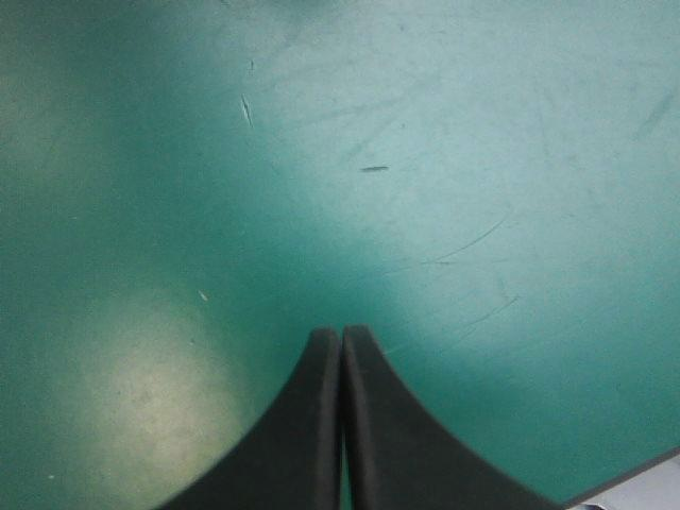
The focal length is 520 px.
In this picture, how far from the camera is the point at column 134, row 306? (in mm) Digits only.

185

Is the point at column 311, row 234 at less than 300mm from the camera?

yes

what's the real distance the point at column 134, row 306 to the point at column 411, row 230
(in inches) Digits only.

4.0

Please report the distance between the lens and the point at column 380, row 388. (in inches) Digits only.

3.5

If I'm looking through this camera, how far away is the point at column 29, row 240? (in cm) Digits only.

18.8

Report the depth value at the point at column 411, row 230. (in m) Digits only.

0.183

